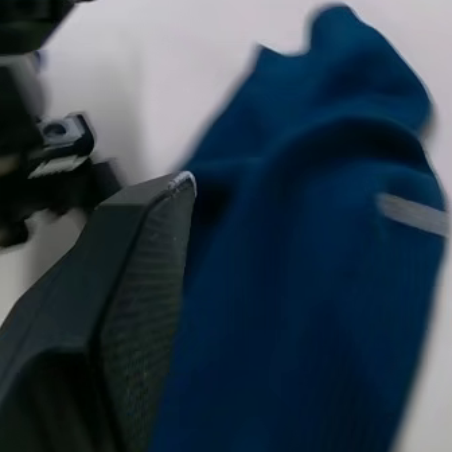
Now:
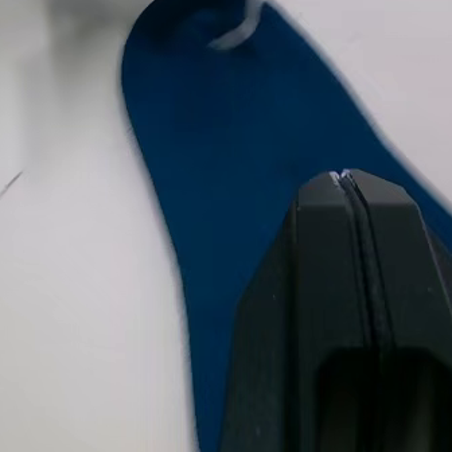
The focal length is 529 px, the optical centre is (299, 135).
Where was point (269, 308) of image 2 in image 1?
on the gripper
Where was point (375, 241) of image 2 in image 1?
on the gripper
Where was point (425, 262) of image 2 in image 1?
on the gripper
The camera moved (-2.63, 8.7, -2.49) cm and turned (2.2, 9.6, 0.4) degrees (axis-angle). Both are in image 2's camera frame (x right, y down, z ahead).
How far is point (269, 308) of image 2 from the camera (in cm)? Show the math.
In image 1: it moves with the camera, so can't triangulate
Depth by eye ≈ 6.3 cm
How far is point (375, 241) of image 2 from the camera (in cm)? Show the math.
In image 1: it moves with the camera, so can't triangulate
Depth by eye ≈ 6.8 cm
